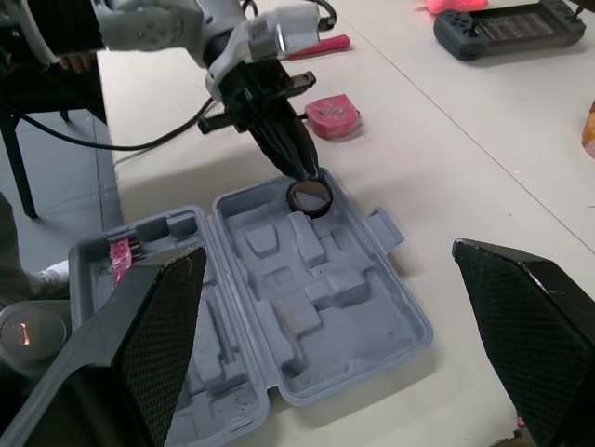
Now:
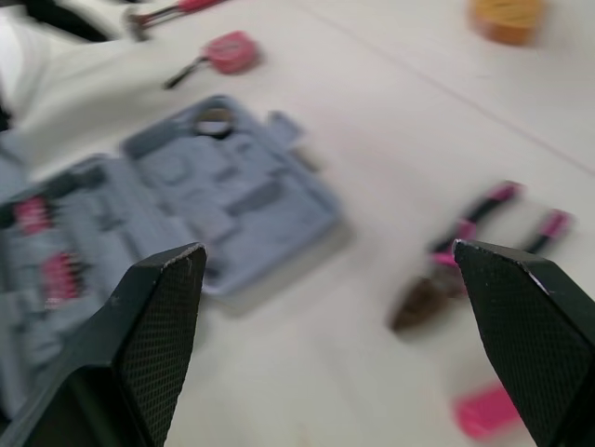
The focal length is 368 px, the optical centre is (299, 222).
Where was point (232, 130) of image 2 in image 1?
[327, 211]
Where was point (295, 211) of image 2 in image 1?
[380, 321]
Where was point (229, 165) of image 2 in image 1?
[320, 250]
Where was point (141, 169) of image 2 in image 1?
[232, 231]
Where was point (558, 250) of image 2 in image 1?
out of view
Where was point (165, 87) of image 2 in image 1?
hidden
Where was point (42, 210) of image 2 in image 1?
[132, 253]
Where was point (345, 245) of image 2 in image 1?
[428, 375]
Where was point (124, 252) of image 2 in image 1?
[206, 325]
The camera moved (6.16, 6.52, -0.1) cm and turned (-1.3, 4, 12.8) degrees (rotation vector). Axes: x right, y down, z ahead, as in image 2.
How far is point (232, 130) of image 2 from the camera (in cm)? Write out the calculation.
In image 1: (327, 211)
Lens distortion: small
With the camera's turn undone = (327, 211) rotated by (1.3, -4, -12.8) degrees = (297, 200)
Shift in y = 200 - 130 = 70 px
Pixels from centre = 200 - 222 = -22 px
Depth = (focal length * move down - pixels from centre * move ahead) / shift = (368 * 6.52 - (-22) * (-0.1)) / 70 = (2399.36 - 2.2) / 70 = 2397.16 / 70 = 34.2 cm
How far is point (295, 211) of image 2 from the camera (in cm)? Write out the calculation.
In image 1: (380, 321)
Lens distortion: small
With the camera's turn undone = (380, 321) rotated by (1.3, -4, -12.8) degrees = (372, 294)
Shift in y = 294 - 211 = 83 px
Pixels from centre = 294 - 222 = 72 px
Depth = (focal length * move down - pixels from centre * move ahead) / shift = (368 * 6.52 - 72 * (-0.1)) / 83 = (2399.36 - (-7.2)) / 83 = 2406.56 / 83 = 29.0 cm
